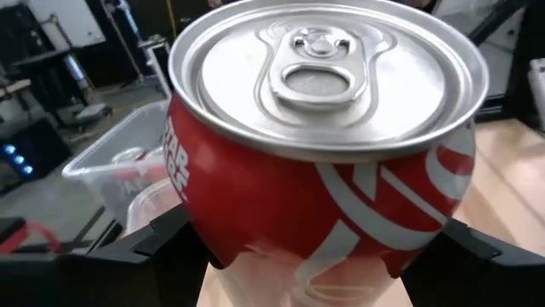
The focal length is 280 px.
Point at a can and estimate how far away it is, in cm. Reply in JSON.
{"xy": [332, 89], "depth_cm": 6.0}
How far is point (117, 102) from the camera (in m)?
4.25
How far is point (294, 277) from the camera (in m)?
0.07
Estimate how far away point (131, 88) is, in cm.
474.6
